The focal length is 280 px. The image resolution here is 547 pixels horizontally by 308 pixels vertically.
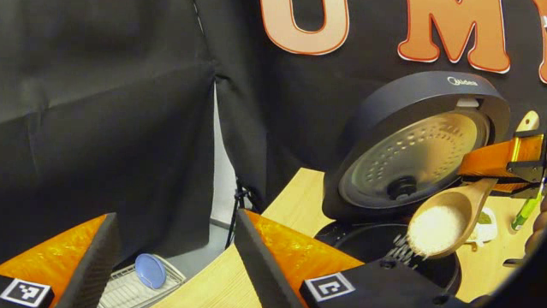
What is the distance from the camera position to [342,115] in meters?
0.828

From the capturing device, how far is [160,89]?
2.359 ft

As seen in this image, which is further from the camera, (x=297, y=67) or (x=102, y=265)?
(x=297, y=67)

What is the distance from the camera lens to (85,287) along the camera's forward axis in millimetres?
74

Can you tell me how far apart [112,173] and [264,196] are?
30.26 inches

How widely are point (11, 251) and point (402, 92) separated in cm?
81.8

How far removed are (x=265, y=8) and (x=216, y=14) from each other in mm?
201

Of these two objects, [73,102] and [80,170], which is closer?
[73,102]

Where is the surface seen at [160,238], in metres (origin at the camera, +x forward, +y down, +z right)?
(1.168, 0.472, -0.488)

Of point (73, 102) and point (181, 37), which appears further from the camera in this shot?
point (181, 37)

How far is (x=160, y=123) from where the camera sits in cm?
76.9

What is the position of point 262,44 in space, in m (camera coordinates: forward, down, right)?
(0.878, -0.422, -0.020)

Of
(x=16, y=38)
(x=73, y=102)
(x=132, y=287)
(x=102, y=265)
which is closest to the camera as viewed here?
(x=102, y=265)

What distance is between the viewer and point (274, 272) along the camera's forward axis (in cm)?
10.1

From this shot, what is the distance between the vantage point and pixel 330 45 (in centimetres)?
74.4

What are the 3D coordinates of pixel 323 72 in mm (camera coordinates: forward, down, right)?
(795, -266, 163)

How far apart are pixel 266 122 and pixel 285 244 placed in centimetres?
97.1

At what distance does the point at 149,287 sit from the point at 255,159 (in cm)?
96.6

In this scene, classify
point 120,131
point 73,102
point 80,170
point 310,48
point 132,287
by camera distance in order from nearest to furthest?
point 73,102 < point 80,170 < point 120,131 < point 310,48 < point 132,287

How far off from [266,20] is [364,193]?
707mm

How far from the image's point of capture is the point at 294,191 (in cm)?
79.4

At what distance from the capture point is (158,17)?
68.0 cm

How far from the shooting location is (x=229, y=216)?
150.9cm
